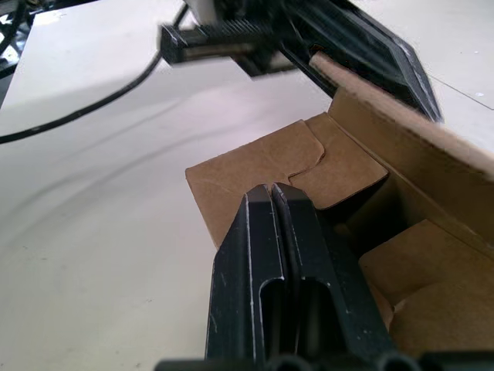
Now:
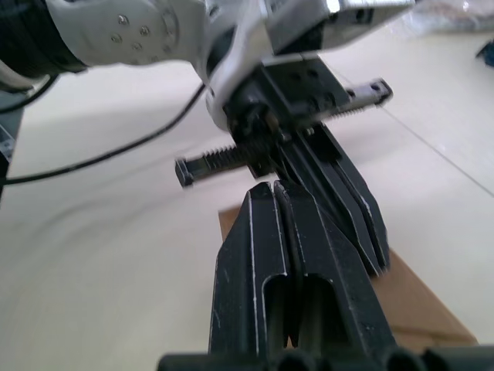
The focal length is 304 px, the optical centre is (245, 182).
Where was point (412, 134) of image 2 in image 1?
[442, 81]
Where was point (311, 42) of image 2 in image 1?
out of view
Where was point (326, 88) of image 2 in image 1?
out of view
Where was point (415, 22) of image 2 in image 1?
out of view
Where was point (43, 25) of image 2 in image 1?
out of view
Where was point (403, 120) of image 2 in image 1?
[430, 67]
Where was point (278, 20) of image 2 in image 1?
out of view
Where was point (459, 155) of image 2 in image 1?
out of view
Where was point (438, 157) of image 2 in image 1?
[476, 102]
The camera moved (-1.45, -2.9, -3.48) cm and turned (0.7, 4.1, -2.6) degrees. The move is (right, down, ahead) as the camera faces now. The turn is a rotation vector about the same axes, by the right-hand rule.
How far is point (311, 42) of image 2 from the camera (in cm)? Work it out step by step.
Match in image 1: out of view, so can't triangulate
Depth by eye ≈ 11.5 cm
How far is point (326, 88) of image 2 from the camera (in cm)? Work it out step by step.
Match in image 1: out of view, so can't triangulate
Depth by eye ≈ 14.3 cm
